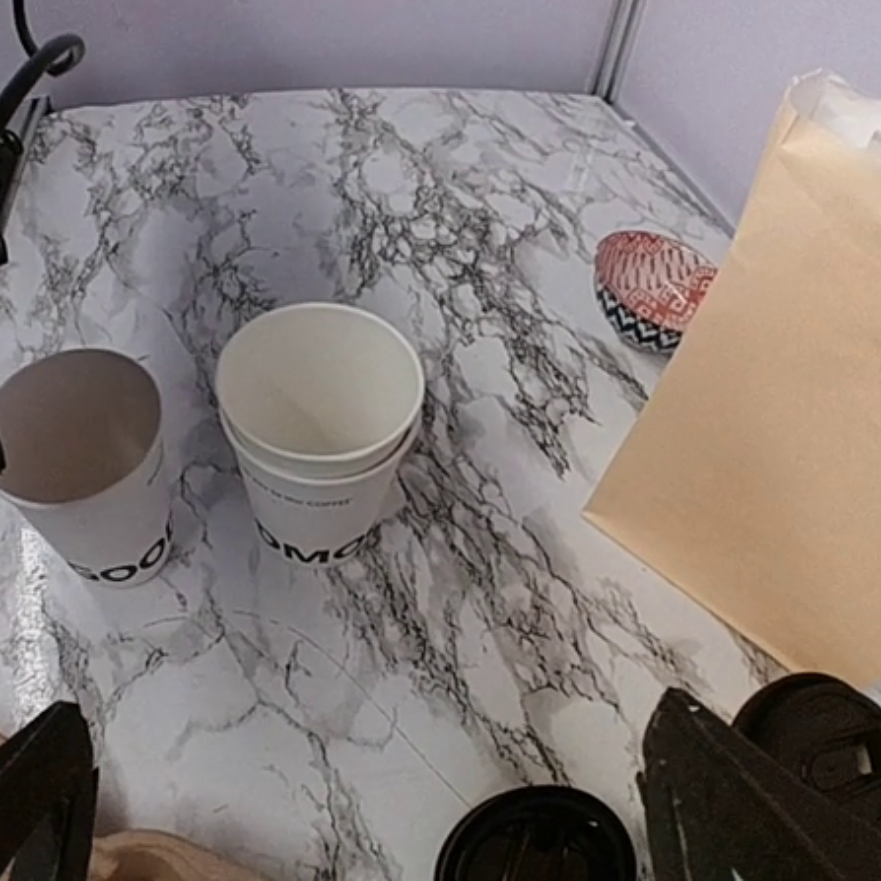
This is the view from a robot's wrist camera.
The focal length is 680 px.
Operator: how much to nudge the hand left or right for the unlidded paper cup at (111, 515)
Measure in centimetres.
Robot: Left by 10.8 cm.
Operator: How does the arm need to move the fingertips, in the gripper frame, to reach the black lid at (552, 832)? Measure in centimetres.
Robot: Right by 8.4 cm, then down by 19.8 cm, then forward by 8.4 cm.
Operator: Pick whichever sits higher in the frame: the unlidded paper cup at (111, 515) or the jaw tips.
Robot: The unlidded paper cup at (111, 515).
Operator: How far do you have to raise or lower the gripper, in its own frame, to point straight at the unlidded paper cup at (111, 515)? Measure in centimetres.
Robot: Down by 7.6 cm.
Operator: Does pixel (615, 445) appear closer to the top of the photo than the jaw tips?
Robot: Yes.
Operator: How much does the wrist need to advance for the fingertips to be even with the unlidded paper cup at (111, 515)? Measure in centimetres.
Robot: 16.5 cm.
